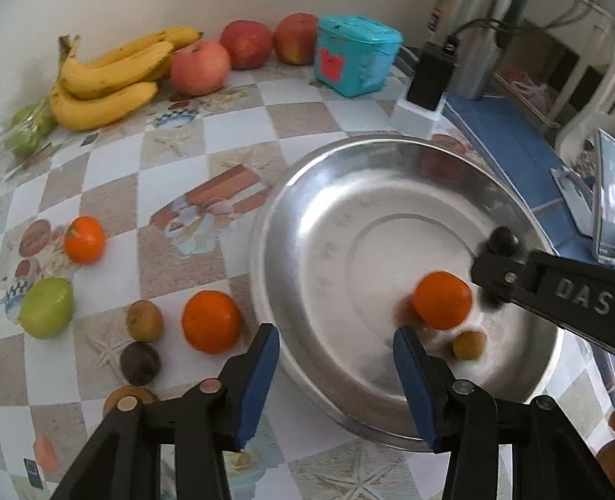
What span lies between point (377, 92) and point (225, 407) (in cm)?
37.0

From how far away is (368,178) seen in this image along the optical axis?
0.766 ft

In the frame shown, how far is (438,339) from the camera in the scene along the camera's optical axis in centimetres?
17.8

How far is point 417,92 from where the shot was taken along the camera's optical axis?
0.254 m

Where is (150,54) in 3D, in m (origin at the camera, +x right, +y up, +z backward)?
(-0.188, 0.224, -0.246)

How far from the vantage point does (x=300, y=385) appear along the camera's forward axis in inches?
5.18

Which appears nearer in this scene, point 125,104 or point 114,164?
point 114,164

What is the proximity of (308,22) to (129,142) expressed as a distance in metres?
0.272

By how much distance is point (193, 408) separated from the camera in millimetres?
64

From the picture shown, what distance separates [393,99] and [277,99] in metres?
0.146

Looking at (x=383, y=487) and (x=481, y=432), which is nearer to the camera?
(x=481, y=432)

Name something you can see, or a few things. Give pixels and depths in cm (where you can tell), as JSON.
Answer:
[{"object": "dark fruit", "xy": [139, 362], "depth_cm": 14.1}, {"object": "steel kettle", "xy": [476, 14]}, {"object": "bag", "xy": [29, 129]}, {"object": "small brown fruit", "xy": [469, 345], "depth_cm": 16.0}, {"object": "green fruit", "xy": [47, 307]}, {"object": "kiwi", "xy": [144, 320], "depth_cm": 15.1}]

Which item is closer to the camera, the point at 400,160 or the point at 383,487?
the point at 383,487

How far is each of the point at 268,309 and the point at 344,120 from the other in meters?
0.221

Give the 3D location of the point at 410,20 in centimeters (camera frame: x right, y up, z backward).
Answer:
(17.9, 43.0, -39.4)

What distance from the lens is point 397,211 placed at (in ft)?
0.751

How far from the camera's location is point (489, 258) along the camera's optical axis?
13.6cm

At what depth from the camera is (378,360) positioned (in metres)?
0.170
